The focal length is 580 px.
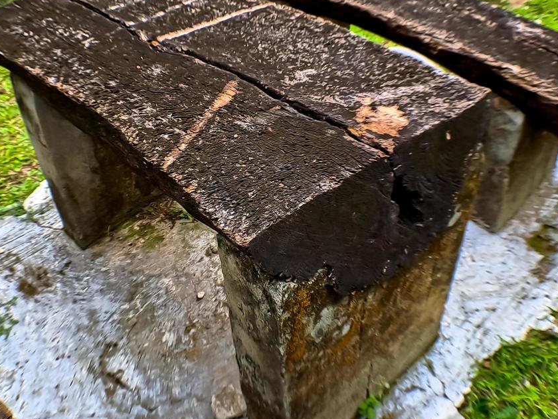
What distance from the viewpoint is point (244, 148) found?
1.62m

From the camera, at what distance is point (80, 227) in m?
2.91

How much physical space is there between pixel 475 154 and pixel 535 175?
1.38 m

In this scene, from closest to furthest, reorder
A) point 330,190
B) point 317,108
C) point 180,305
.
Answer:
point 330,190 → point 317,108 → point 180,305

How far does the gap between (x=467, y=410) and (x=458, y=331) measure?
0.36m

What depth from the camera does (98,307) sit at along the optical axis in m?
2.69

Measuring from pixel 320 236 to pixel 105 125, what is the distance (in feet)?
2.71

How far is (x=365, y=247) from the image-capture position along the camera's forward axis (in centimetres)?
159

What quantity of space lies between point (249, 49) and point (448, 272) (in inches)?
43.0

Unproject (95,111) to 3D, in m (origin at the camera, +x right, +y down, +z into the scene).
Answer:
(-0.59, -0.32, 1.84)

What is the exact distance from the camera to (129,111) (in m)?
1.82

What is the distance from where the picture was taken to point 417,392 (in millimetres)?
2333

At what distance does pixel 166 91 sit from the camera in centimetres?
188

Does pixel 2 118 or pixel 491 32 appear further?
pixel 2 118

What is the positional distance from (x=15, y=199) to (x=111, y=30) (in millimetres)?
1563

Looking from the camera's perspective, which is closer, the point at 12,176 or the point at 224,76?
the point at 224,76

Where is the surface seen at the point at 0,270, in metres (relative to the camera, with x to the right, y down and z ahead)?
(-1.42, 0.31, 2.85)

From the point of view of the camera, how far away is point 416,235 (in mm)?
1733

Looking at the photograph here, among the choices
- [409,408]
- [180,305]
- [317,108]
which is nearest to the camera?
[317,108]

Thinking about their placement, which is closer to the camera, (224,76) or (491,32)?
(224,76)

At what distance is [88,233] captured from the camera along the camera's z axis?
2963mm

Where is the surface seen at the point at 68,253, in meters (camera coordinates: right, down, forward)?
(-1.10, 0.23, 2.96)

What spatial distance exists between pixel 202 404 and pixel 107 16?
64.1 inches
